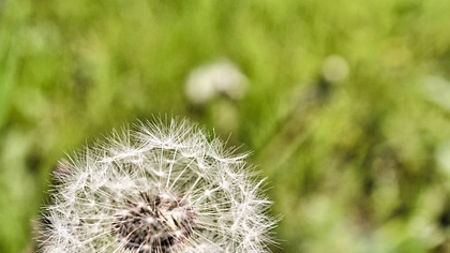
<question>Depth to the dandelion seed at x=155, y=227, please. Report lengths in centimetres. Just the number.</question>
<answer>22.4</answer>
